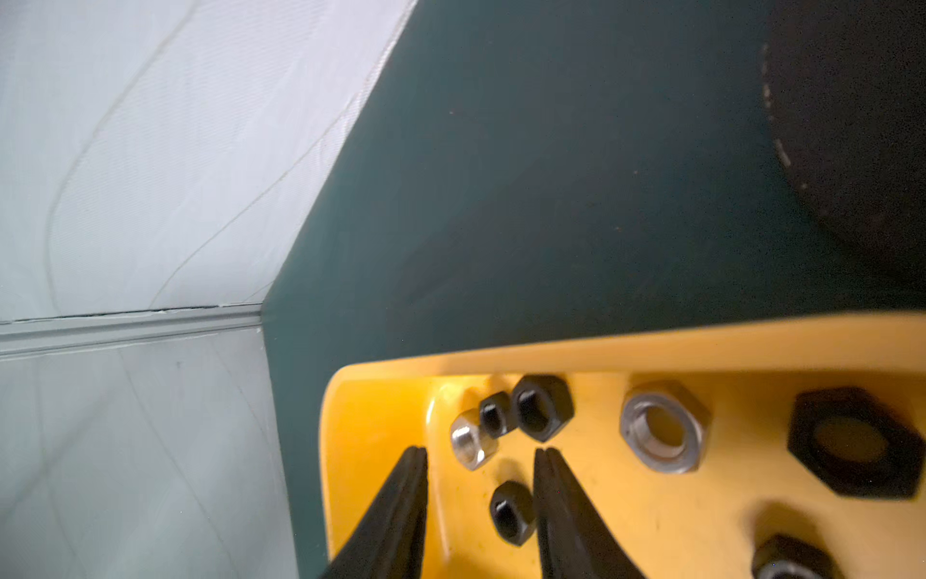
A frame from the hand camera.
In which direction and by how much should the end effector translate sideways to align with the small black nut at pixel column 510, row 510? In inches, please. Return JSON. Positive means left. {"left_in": -0.7}
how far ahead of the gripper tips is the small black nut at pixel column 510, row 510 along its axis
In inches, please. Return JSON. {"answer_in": 1.0}
